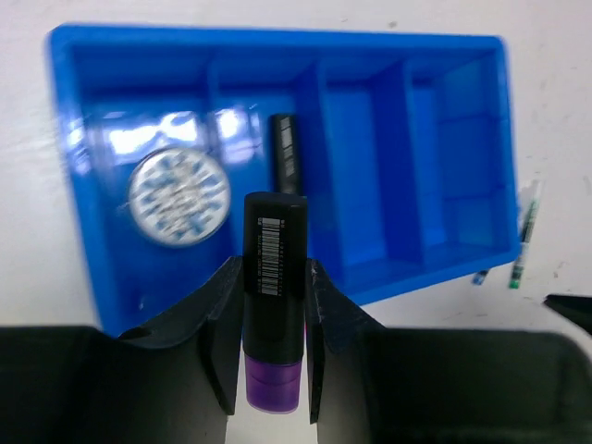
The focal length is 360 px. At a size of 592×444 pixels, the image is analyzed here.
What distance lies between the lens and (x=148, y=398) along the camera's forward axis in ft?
0.18

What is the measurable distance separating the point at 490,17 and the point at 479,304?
1.102 ft

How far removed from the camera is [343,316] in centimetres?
8.6

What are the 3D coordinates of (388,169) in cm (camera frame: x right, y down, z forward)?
(9.6, -5.3, 34.7)

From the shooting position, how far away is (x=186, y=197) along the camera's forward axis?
0.23 meters

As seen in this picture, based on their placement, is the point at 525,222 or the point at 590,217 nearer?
the point at 525,222

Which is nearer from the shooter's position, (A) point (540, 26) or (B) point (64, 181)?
(B) point (64, 181)

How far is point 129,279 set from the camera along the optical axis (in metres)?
0.28

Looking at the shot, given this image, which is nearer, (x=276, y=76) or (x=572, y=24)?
(x=276, y=76)

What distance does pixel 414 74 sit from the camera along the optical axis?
351 millimetres

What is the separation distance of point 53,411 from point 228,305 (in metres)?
0.07

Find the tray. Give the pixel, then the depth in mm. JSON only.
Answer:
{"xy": [278, 35], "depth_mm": 235}

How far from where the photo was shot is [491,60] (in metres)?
0.32

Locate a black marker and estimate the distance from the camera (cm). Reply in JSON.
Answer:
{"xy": [285, 153], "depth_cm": 31.1}

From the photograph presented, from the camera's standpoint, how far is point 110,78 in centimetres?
24.9

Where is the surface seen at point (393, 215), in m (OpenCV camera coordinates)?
(0.101, -0.009, 0.352)

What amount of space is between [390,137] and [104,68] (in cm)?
23.9

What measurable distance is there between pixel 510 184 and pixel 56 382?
1.215 feet

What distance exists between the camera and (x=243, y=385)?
328 mm

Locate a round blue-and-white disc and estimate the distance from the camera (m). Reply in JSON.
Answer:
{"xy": [179, 194], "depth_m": 0.228}
